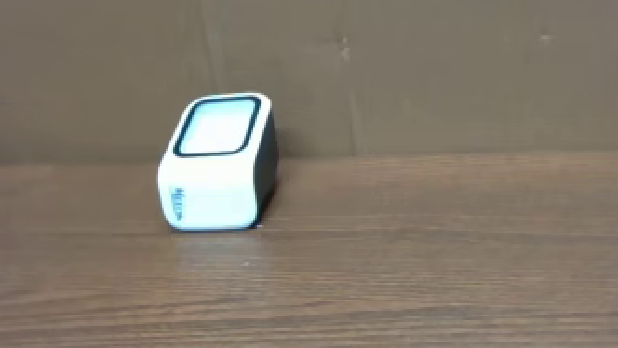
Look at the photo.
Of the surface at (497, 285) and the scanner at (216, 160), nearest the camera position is the surface at (497, 285).
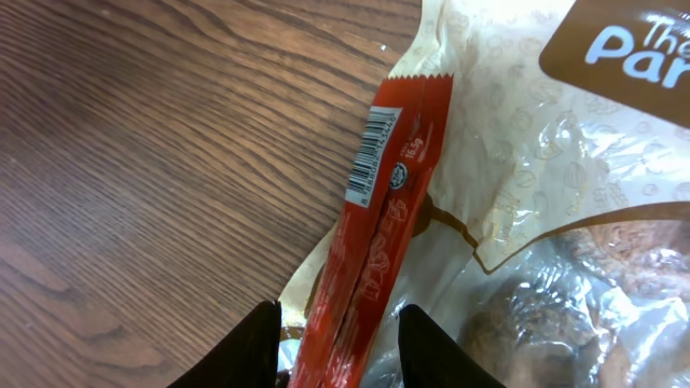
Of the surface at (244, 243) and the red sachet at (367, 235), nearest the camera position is the red sachet at (367, 235).
